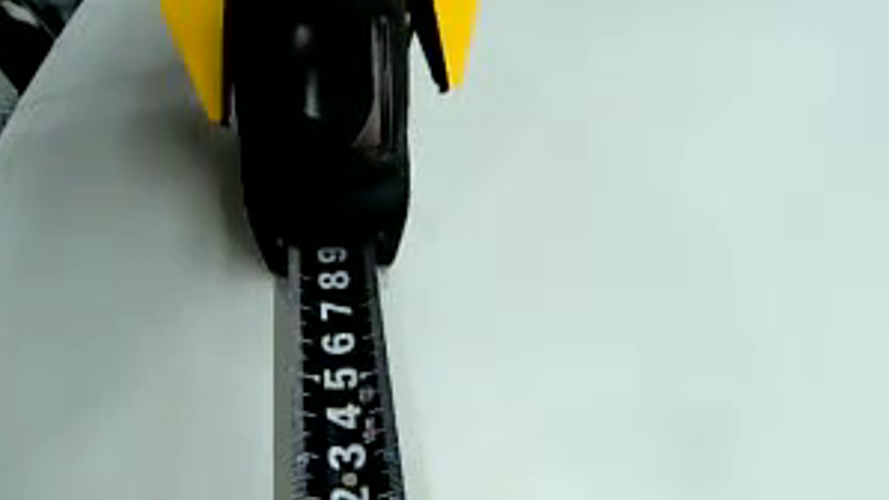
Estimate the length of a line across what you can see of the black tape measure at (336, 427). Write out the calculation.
Real size: about 2.1 cm
Endpoints: (297, 428), (392, 427)
Apparent size = sqrt((392 - 297)^2 + (428 - 427)^2) = 95 px
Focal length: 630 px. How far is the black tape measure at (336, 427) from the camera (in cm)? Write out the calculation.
Distance from the camera = focal length * real size / apparent size = 630 * 2.1 / 95 = 13.9 cm
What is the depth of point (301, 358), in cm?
14.9
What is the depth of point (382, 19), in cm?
15.4
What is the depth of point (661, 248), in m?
0.185
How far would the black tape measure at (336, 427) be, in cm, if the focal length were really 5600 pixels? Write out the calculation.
Distance from the camera = focal length * real size / apparent size = 5600 * 2.1 / 95 = 123.8 cm
